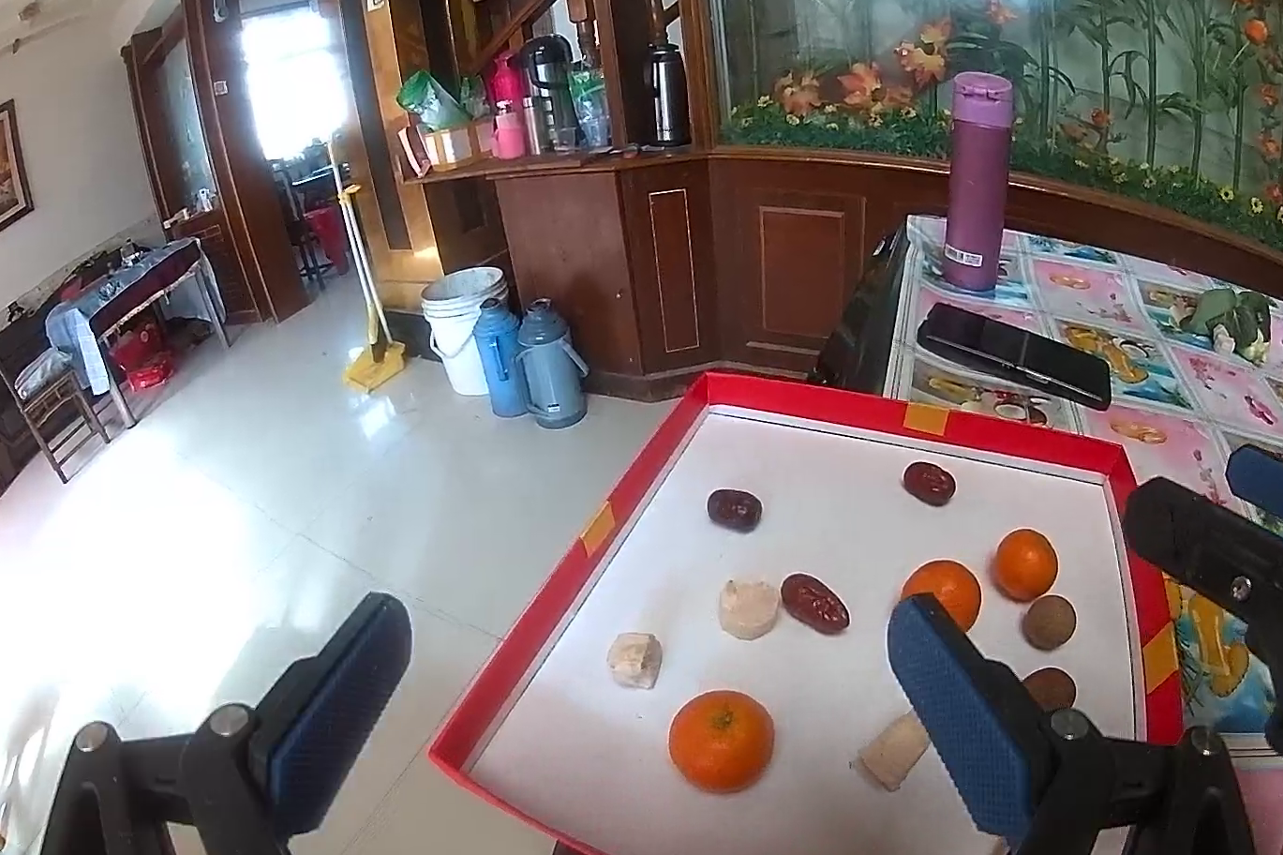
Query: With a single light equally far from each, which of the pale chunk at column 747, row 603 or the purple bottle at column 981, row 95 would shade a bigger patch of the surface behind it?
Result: the purple bottle
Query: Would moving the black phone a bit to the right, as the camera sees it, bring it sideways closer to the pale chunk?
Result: no
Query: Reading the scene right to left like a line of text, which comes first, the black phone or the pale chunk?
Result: the black phone
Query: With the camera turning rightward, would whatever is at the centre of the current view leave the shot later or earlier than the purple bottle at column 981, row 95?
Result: earlier
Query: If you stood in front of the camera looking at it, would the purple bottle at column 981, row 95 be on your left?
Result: yes
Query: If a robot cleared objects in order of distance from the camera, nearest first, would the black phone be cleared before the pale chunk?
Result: no
